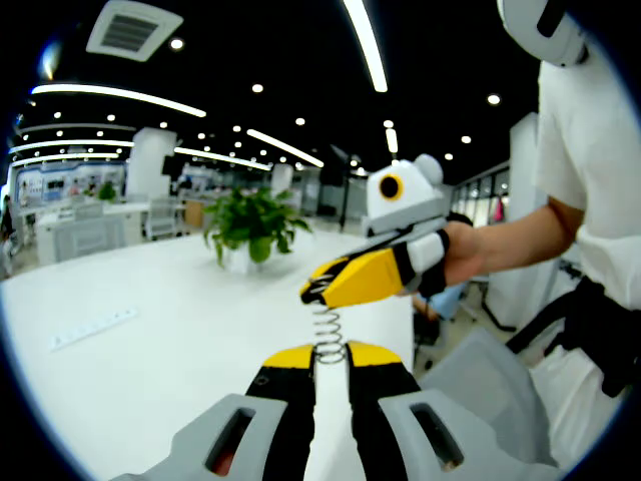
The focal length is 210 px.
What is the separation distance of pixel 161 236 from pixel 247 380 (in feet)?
9.72

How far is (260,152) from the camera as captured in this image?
5.49 meters

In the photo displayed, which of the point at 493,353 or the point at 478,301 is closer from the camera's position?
the point at 493,353

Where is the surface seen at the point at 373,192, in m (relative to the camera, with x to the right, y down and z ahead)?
(0.048, -0.054, 0.212)

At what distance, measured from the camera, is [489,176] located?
12.524ft

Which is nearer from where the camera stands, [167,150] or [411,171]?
[411,171]

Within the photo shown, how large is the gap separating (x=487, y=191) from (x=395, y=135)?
258.1 cm

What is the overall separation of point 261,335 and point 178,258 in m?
0.58

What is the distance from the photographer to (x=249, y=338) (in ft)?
1.26

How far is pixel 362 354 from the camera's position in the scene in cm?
9.0

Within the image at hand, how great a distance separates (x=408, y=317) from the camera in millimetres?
551

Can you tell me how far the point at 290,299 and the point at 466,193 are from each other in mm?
6094

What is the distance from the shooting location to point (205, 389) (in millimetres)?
228

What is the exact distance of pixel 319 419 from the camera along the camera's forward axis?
0.22m

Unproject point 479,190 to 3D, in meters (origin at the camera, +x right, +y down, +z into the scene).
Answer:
(3.855, -1.388, 4.263)

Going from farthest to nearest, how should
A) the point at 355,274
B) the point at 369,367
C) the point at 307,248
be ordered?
1. the point at 307,248
2. the point at 355,274
3. the point at 369,367

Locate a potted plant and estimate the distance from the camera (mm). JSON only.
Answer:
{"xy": [251, 230], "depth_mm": 632}

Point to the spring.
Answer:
[328,329]

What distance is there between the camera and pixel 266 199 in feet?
2.13
